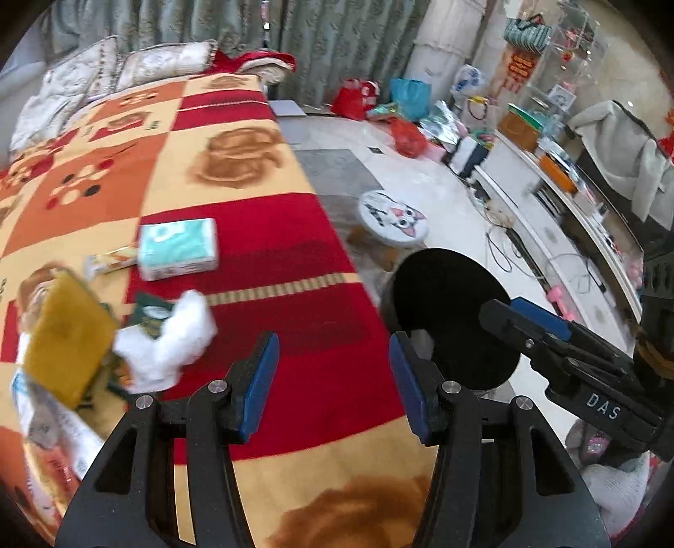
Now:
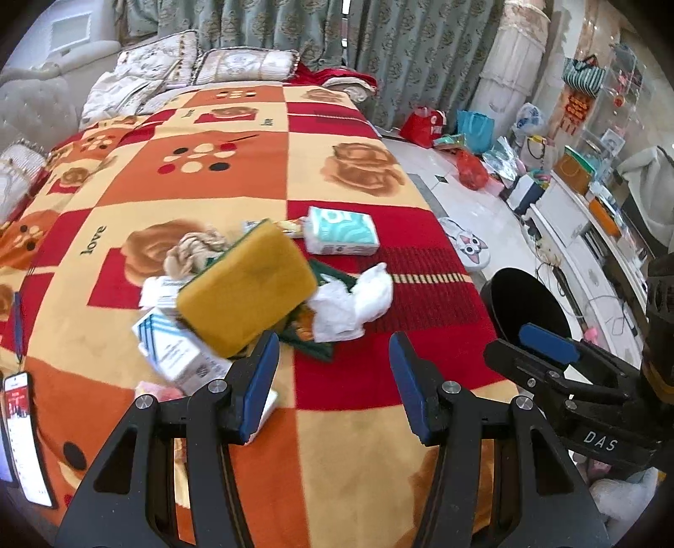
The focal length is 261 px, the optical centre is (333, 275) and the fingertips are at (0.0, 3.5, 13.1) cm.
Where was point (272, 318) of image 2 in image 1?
[86, 371]
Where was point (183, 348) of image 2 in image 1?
[28, 408]
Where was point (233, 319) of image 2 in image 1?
[59, 375]
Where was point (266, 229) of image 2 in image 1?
[56, 285]
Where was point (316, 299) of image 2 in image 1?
[118, 348]
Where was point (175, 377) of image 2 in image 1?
[27, 434]
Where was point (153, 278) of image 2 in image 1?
[24, 333]
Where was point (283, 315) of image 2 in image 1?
[97, 366]
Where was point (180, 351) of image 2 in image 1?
[27, 410]
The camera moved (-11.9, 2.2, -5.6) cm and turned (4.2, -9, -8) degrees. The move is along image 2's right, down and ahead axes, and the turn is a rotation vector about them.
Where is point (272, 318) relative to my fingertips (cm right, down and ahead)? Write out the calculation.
In image 1: (86, 371)
Lens distortion: too large to triangulate
Depth by eye ≈ 18.9 cm
Right of the camera ≈ -4.6 cm
Down from the camera ≈ 3.1 cm
From the fingertips = (right, down, depth) - fingertips = (-4.6, 3.1, 18.9) - (0.0, 3.5, 13.1) = (-4.6, -0.4, 5.8) cm
Would closing now pinch that exact spot? no
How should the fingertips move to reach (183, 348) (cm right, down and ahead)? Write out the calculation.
In image 1: (28, 408)
Lens distortion: too large to triangulate
Depth by eye ≈ 14.0 cm
Right of the camera ≈ -9.4 cm
Down from the camera ≈ 4.6 cm
From the fingertips = (right, down, depth) - fingertips = (-9.4, 4.6, 14.0) - (0.0, 3.5, 13.1) = (-9.4, 1.1, 0.9) cm
Would closing now pinch that exact spot? no
